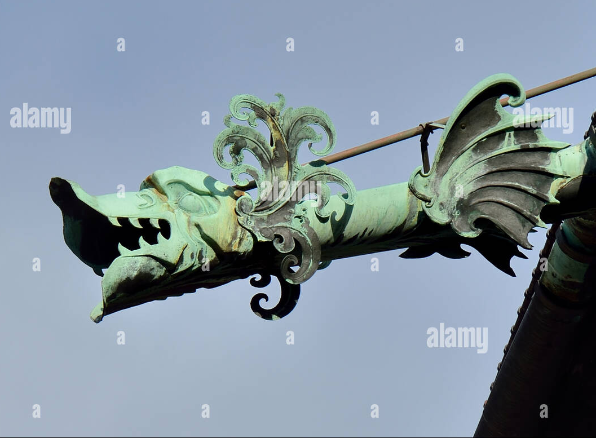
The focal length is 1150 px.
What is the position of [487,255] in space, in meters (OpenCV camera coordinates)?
(1.01, 0.19, 6.12)

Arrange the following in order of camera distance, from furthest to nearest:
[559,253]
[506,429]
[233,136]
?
[506,429]
[559,253]
[233,136]

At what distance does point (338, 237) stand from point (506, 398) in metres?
2.80

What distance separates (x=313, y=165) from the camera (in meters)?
5.89

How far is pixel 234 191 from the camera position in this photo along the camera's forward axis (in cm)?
588

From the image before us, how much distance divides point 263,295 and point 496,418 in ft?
10.1

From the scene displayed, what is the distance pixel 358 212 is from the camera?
19.7ft

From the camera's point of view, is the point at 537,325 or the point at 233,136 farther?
the point at 537,325

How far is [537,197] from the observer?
19.5 feet

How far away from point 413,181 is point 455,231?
337 millimetres

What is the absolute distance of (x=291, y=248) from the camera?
18.9 feet

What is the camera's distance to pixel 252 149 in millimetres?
5842

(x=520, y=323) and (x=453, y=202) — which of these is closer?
(x=453, y=202)

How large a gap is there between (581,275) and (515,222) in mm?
1242

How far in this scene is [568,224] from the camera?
6658 millimetres

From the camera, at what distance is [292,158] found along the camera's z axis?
5875 mm

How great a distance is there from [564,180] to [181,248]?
202 centimetres

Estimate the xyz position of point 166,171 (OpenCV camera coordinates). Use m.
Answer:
(-0.68, -0.24, 5.89)

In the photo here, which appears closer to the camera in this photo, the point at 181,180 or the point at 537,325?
the point at 181,180

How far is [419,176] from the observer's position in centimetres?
594

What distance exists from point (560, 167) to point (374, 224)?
1.02 m

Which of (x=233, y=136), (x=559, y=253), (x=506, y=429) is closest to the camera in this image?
(x=233, y=136)

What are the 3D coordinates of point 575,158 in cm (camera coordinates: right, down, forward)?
(146, -32, 606)
